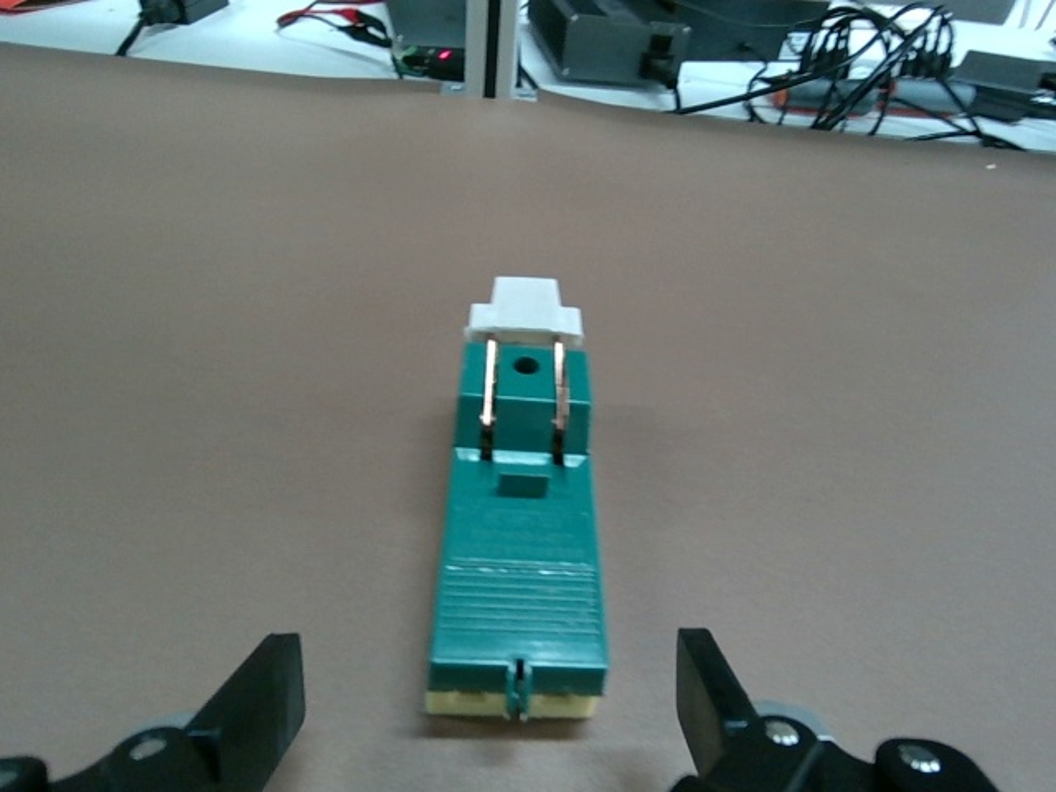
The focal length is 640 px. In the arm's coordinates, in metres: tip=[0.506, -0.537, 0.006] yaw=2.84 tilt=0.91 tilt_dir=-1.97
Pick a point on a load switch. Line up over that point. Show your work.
Load switch: at (518, 561)
Going straight down, the gripper lands at: (493, 644)
Error right in the picture ≈ 0.005 m
Error up in the picture ≈ 0.014 m
Picture right, in the arm's axes = (cos(yaw), sin(yaw)) = (cos(2.84), sin(2.84)) = (-0.955, 0.297)
Picture up, in the arm's axes = (-sin(yaw), cos(yaw)) = (-0.297, -0.955)
Move = error right · picture right + error up · picture up = 0.005 · (-0.955, 0.297) + 0.014 · (-0.297, -0.955) = (-0.009, -0.012) m
Target = tip + move = (0.506, -0.537) + (-0.009, -0.012) = (0.497, -0.549) m
Length of the move = √((-0.009)² + (-0.012)²) = 0.015 m
Lined up already (within 0.02 m)? 0.015 < 0.02, so yes
